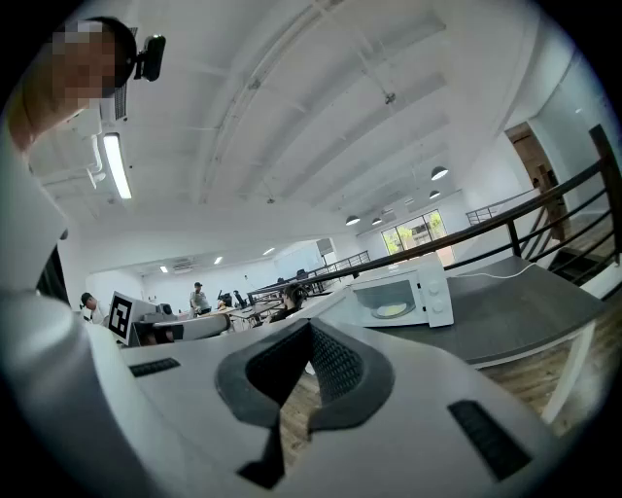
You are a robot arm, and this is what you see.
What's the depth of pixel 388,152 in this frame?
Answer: The depth is 148.5 in.
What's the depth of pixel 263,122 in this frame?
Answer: The depth is 84.0 in.
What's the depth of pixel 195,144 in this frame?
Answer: The depth is 72.8 in.
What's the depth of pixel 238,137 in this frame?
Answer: The depth is 89.0 in.
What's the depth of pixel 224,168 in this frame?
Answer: The depth is 112.1 in.
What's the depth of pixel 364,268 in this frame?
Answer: The depth is 59.4 in.
